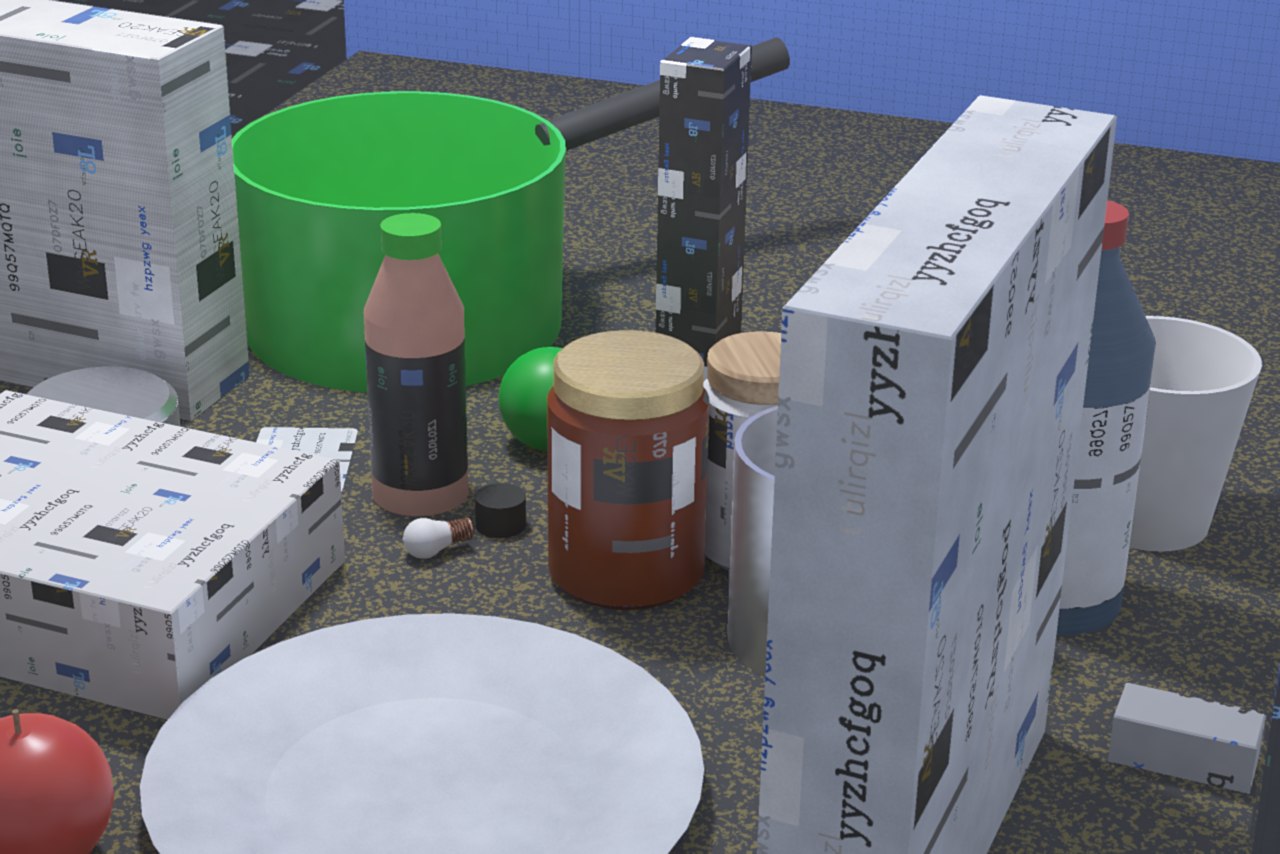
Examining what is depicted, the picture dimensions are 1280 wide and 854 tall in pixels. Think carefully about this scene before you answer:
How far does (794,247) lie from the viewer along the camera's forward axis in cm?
148.8

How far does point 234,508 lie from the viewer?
104.8 centimetres

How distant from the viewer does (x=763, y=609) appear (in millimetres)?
1018

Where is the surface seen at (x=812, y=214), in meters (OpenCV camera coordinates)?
(0.119, -0.147, 1.541)

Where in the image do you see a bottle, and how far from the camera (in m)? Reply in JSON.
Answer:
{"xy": [416, 374], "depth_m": 1.124}

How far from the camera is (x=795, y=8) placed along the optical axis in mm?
1711

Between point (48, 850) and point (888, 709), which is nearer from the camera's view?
point (888, 709)

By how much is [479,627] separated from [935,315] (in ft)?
1.321

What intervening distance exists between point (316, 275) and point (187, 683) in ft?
1.101

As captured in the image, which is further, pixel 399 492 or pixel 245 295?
pixel 245 295

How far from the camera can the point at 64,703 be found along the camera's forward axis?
1.007 meters

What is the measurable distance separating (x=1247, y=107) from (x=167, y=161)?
835 millimetres

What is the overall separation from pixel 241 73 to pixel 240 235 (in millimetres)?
3258

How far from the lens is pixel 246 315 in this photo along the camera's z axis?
4.365 ft

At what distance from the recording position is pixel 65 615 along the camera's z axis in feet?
3.251

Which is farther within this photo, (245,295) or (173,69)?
(245,295)

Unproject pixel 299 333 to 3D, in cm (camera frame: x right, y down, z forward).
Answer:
(-19.6, -5.4, 128.5)

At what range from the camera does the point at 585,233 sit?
1.505 metres
